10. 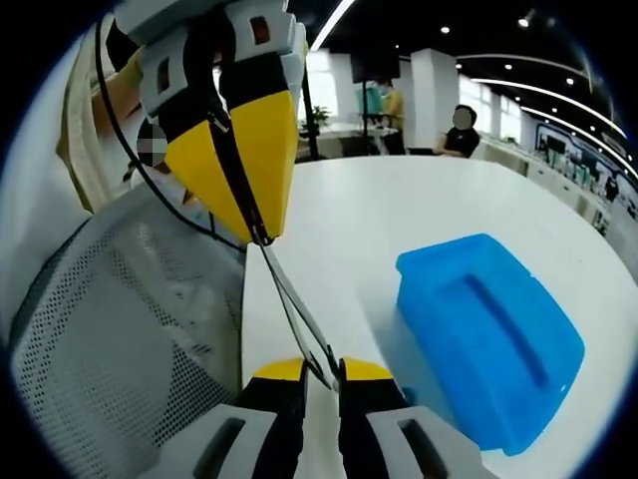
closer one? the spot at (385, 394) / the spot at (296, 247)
the spot at (385, 394)
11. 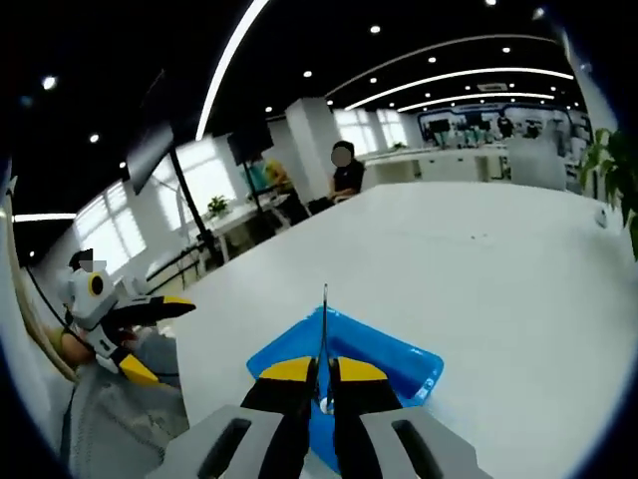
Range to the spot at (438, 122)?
3.970 meters
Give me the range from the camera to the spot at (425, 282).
0.314 meters
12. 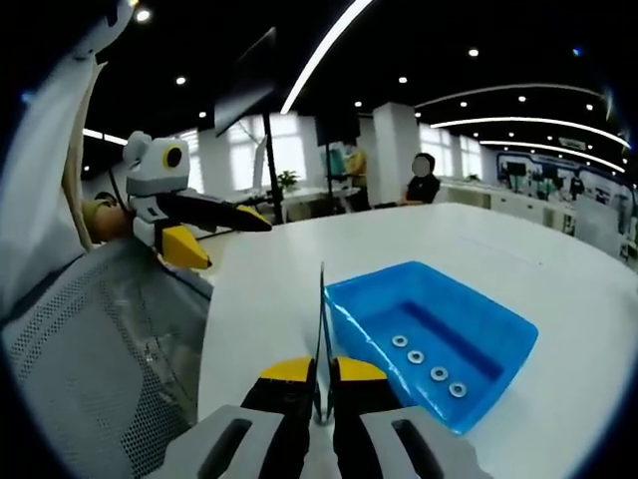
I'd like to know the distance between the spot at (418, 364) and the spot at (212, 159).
4.522 meters
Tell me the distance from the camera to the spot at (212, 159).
3.490 meters
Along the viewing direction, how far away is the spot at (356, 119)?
1.545 meters
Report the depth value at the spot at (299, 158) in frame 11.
4.550 meters
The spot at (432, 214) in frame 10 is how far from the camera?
0.319 meters
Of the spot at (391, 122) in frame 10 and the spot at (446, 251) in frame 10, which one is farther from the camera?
the spot at (391, 122) in frame 10
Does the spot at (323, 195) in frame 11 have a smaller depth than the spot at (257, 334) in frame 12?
no
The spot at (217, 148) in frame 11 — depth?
3.560 meters
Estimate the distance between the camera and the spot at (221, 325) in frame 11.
0.379 meters
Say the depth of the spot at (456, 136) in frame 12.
4.569 meters
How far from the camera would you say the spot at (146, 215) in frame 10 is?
0.149 meters
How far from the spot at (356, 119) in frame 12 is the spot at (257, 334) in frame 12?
1.886 meters
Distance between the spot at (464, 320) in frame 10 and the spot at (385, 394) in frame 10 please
0.140 meters
